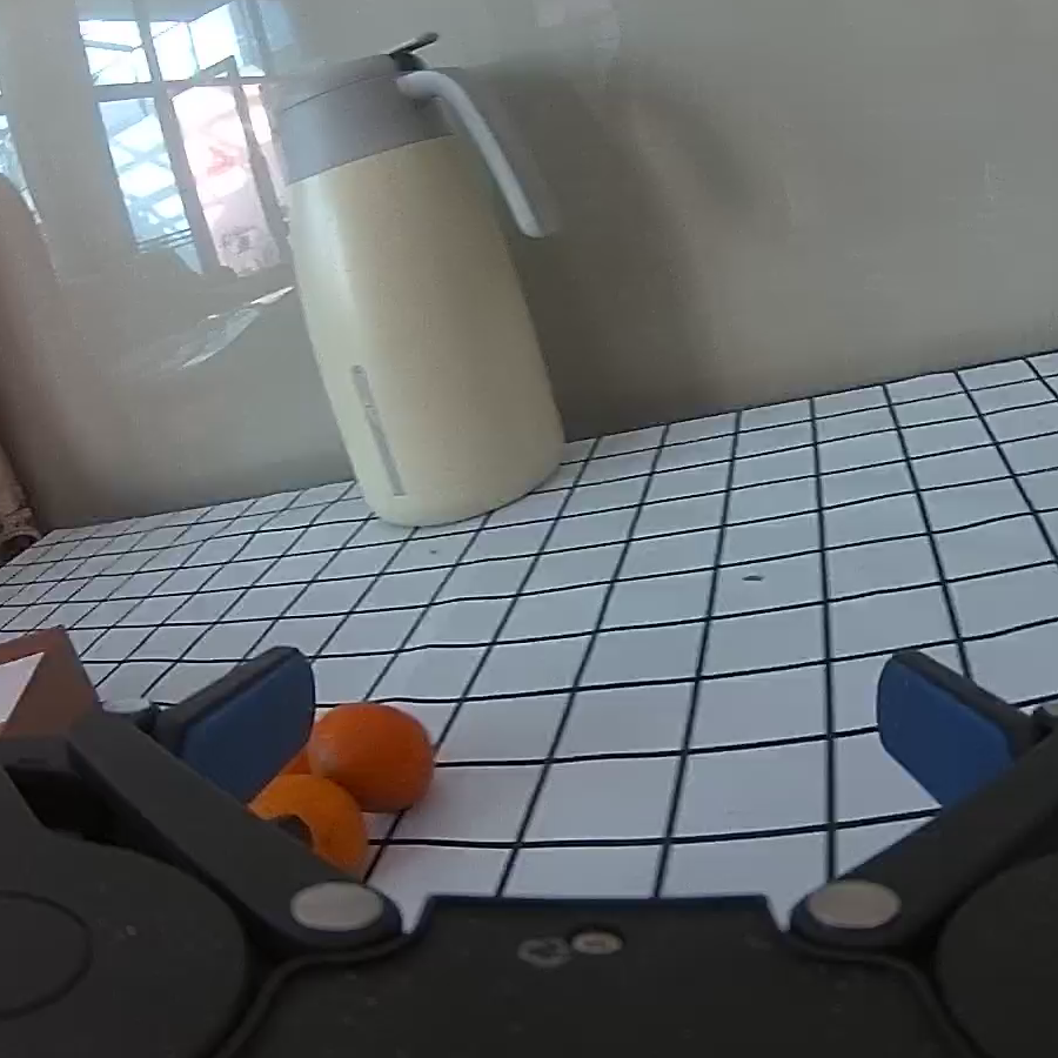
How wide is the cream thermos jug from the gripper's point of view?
4.9 inches
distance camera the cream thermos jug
18.6 inches
